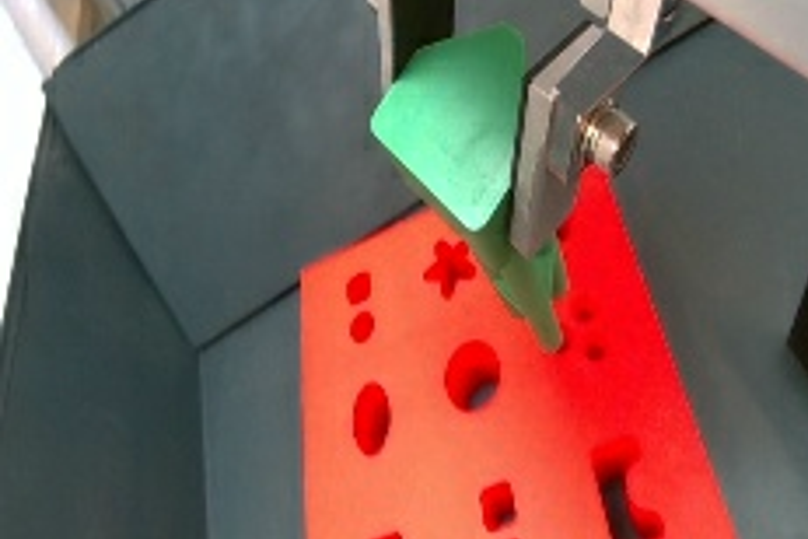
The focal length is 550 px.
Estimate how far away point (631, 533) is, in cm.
31.7
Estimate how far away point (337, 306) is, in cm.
39.8
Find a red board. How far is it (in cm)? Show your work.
Pixel: (484, 505)
Edges: (305, 494), (676, 380)
Size in pixels = sqrt((676 - 305)^2 + (494 - 380)^2) = 388 px
Actual size ≈ 22.8 cm
Distance = focal length * actual size / size in pixels = 550 * 22.8 / 388 = 32.3 cm
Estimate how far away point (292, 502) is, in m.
0.404
